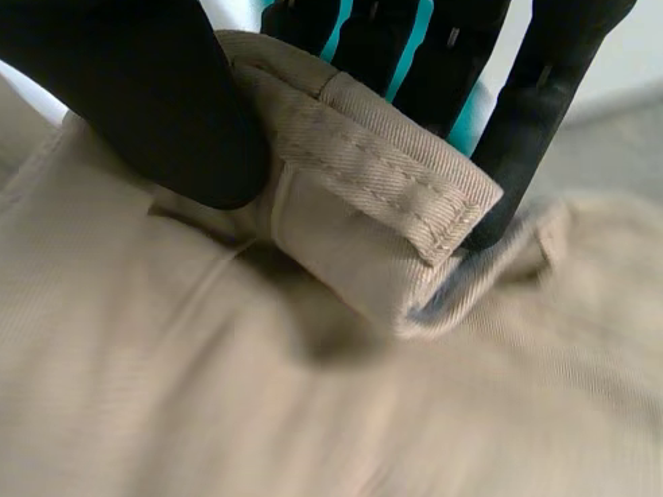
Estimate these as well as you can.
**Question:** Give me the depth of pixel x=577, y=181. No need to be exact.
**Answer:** 77 centimeters

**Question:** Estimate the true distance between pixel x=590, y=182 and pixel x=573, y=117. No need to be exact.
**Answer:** 13 centimeters

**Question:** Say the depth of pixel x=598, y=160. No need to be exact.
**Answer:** 77 centimeters

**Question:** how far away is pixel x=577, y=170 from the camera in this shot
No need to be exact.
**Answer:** 78 centimeters

